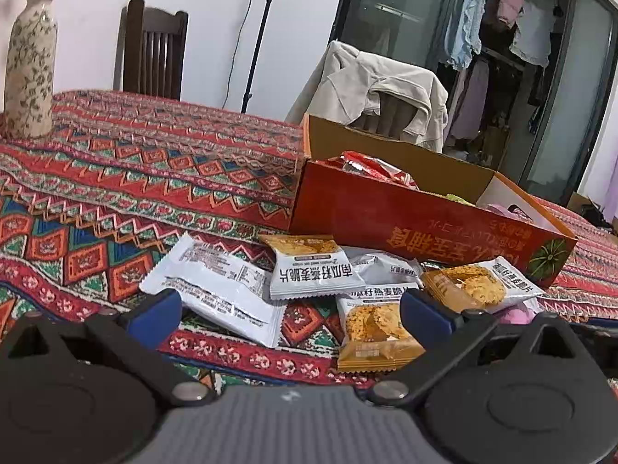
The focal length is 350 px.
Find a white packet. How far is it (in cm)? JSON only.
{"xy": [221, 287], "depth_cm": 20.1}
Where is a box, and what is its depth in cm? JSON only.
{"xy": [362, 210], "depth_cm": 28.1}
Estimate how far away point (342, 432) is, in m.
0.049
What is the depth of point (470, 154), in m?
3.634
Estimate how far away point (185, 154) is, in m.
0.414
